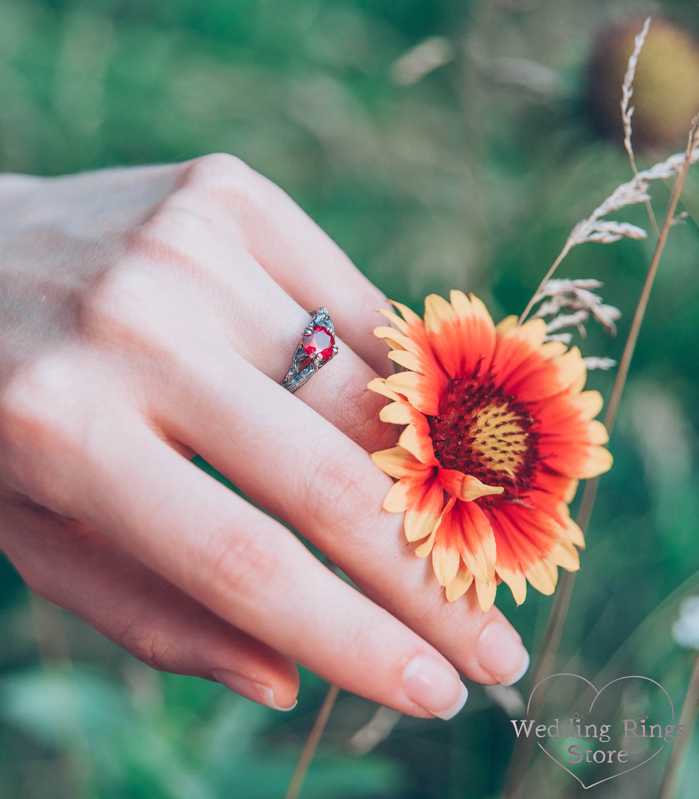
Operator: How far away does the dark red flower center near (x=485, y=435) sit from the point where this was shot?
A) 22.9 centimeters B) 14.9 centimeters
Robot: B
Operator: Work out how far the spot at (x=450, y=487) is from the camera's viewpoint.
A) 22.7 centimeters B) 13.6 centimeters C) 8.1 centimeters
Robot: B
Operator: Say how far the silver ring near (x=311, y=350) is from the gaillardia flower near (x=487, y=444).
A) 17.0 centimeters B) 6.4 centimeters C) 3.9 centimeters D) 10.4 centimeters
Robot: C
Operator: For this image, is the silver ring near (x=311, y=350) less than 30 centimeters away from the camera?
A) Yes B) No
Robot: A
